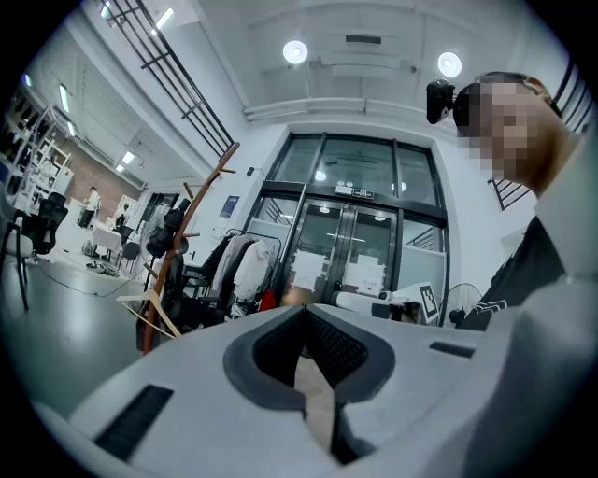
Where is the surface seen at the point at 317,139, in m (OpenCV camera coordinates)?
(0.414, -2.421, 3.076)

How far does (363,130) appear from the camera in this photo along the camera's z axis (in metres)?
2.587

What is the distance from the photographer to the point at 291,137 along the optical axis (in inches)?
125.58

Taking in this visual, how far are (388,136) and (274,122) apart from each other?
9.264 feet

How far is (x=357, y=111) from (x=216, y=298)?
13.655 ft

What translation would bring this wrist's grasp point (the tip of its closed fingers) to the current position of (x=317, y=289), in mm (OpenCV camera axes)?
(228, 693, 1799)

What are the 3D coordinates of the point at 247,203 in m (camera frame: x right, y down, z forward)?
(-0.948, -0.590, 2.386)

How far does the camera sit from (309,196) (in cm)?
241.9

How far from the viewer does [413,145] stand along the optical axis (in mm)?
2402

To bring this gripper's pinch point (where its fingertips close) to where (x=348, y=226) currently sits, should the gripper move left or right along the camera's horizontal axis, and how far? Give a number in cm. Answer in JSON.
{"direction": "right", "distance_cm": 73.1}

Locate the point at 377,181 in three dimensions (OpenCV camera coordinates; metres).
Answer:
(1.447, -1.053, 2.381)

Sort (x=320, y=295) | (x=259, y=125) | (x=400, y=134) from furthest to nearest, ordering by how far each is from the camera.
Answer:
(x=259, y=125), (x=400, y=134), (x=320, y=295)

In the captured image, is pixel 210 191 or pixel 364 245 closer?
pixel 364 245

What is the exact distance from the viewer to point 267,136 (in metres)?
2.873

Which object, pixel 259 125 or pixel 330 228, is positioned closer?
pixel 330 228

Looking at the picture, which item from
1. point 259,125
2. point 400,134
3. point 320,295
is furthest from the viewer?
point 259,125

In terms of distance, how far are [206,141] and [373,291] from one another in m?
4.099

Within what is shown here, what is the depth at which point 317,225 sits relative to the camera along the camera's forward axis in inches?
87.17

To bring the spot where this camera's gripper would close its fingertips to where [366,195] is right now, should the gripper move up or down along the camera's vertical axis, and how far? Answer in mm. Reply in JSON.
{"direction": "up", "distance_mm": 721}

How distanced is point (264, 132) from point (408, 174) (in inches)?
134.01

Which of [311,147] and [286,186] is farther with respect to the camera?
[311,147]

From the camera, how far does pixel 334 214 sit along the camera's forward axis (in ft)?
7.250

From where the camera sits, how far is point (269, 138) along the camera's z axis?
2827 millimetres

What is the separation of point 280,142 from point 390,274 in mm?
3398

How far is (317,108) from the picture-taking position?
257.2cm

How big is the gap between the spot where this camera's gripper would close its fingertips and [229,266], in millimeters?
1865

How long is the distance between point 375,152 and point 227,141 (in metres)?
3.437
